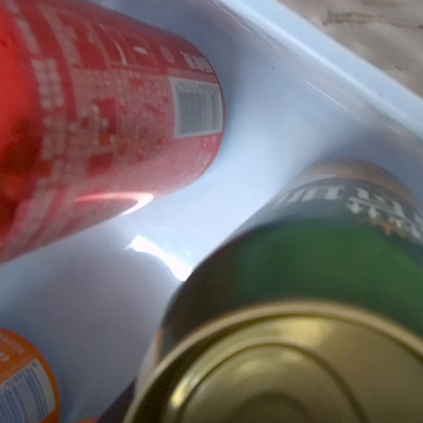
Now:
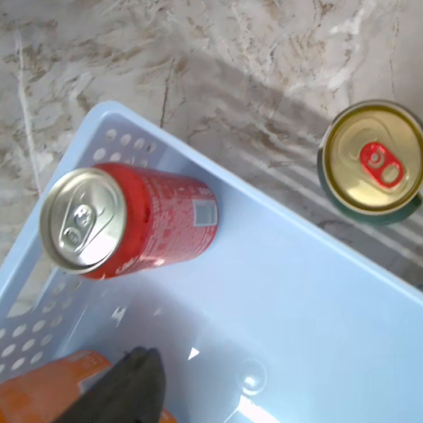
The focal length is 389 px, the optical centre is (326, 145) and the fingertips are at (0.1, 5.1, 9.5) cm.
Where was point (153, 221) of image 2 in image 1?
[43, 136]
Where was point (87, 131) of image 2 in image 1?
out of view
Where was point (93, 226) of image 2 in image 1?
out of view
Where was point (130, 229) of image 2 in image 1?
out of view
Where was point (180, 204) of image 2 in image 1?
[138, 89]
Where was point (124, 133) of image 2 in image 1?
out of view
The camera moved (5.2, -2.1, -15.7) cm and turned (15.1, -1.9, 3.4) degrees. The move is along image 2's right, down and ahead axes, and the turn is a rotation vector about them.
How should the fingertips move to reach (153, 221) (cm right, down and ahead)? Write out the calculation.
Match in image 1: (43, 136)
Lens distortion: small
With the camera's turn undone = (43, 136) rotated by (-15.1, 1.9, -3.4) degrees = (56, 256)
Disparity in x = 56 − 153 = -97 px
Pixels from centre = 56 − 326 = -270 px
Depth = (focal length × move right − pixels from centre × move ahead) / disparity = (389 × 5.2 − (-270) × (-15.7)) / (-97) = (2022.8 − 4239) / (-97) = -2216.2 / (-97) = 22.8 cm
Right of the camera ≈ -10.2 cm
Down from the camera ≈ 4.2 cm
Offset = (right, down, depth) − fingertips = (-10.2, 4.2, 22.8) − (0.1, 5.1, 9.5) = (-10.3, -0.9, 13.3) cm
Would closing now pinch that exact spot? no
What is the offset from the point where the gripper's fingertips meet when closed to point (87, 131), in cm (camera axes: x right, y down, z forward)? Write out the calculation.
Match in image 1: out of view, so can't triangulate
Depth by eye ≈ 26.5 cm
Right of the camera = (x − centre x) × depth / focal length = (87 − 326) × 26.5 / 389 = -16.3 cm
Down from the camera = (y − centre y) × depth / focal length = (131 − 145) × 26.5 / 389 = -1.0 cm
Offset = (right, down, depth) − fingertips = (-16.3, -1.0, 26.5) − (0.1, 5.1, 9.5) = (-16.4, -6.1, 17.0) cm
Would closing now pinch that exact spot? no
